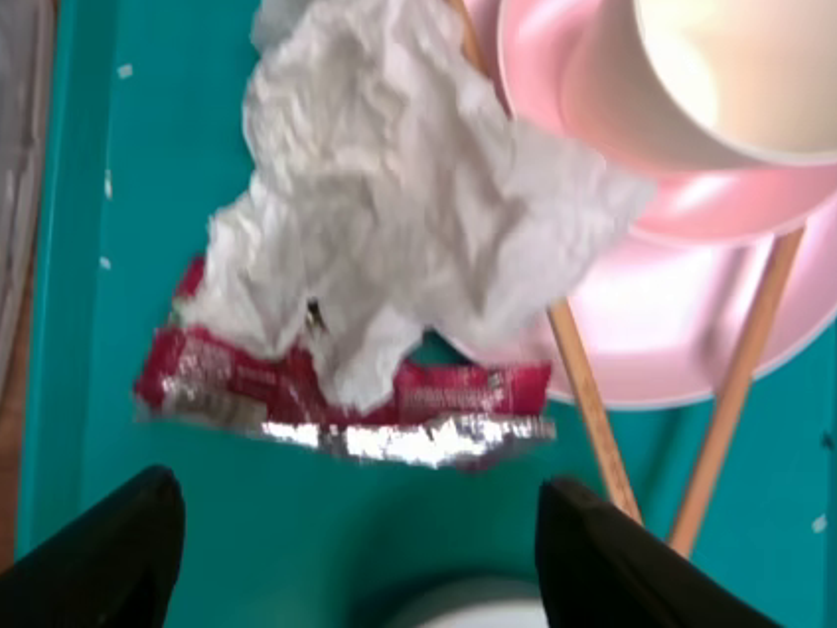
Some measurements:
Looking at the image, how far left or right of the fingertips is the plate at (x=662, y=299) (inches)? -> right 4.3
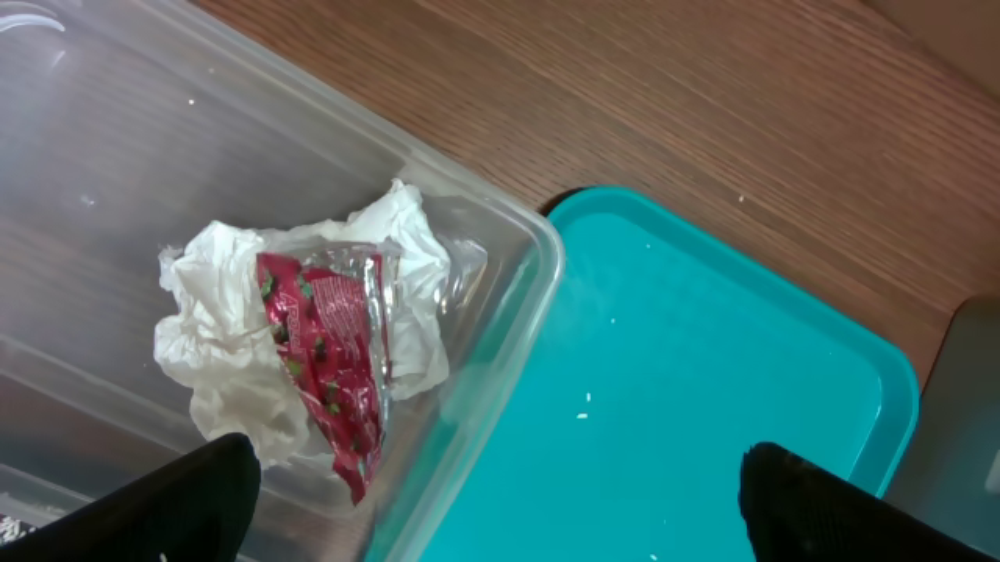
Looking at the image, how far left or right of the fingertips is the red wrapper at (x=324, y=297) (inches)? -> left 3.2
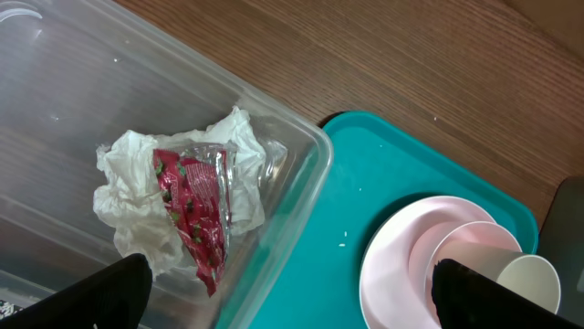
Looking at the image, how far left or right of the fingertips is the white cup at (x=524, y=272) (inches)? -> right 8.0
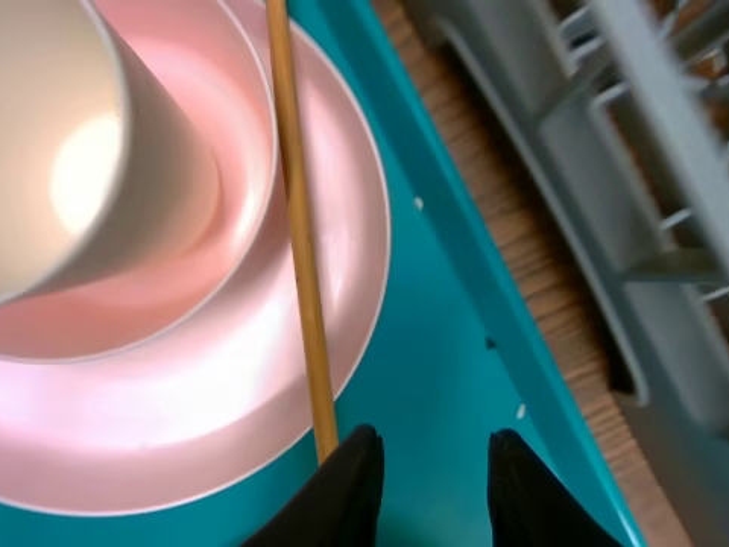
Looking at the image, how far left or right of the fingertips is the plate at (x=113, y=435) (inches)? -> left 4.6
